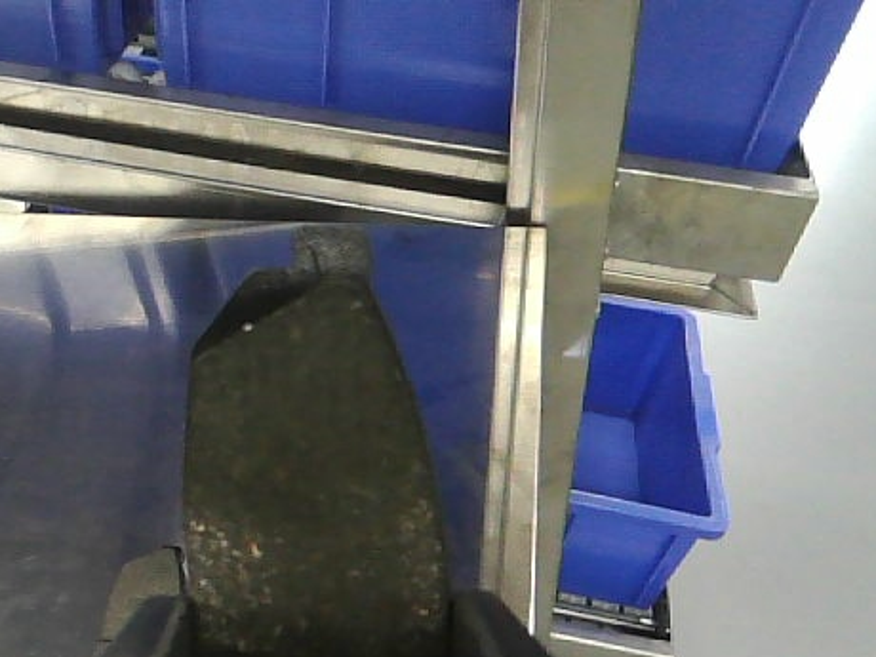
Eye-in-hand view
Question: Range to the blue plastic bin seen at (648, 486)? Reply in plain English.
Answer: Estimated at 1165 millimeters.

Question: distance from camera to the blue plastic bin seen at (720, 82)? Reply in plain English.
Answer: The camera is 605 millimeters from the blue plastic bin seen at (720, 82).

